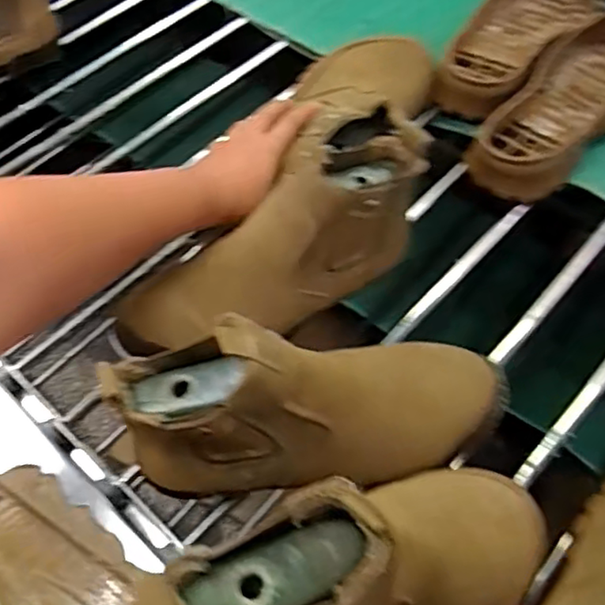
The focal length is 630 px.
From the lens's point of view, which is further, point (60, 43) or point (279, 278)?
point (60, 43)

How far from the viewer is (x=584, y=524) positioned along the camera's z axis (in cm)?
44.6

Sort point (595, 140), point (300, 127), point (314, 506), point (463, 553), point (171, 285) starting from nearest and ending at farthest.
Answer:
point (314, 506), point (463, 553), point (171, 285), point (300, 127), point (595, 140)

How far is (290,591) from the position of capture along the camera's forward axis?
0.28m

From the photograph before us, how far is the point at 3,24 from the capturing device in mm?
694

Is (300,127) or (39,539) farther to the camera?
(300,127)

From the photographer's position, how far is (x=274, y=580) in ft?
0.94

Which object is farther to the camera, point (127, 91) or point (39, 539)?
point (127, 91)

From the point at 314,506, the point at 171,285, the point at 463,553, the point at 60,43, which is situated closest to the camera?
the point at 314,506

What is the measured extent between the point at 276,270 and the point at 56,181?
6.90 inches

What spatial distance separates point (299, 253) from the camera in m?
0.48

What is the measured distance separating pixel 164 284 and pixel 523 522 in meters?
0.30

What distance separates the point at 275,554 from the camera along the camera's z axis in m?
0.29

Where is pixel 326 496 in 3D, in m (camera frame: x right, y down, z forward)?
(0.010, 0.087, 0.286)

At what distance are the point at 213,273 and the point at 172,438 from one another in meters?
0.14

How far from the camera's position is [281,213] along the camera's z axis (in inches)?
18.71

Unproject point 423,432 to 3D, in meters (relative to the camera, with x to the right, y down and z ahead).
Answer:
(0.080, 0.087, 0.430)

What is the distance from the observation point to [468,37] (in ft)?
2.56

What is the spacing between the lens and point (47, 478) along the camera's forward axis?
1.407 ft

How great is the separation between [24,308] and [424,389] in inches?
10.26

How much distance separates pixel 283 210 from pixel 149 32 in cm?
47.1

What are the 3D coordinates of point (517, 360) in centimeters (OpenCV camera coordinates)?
(30.6, 8.3, 93.6)

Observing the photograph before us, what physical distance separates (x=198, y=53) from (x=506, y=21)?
381 millimetres
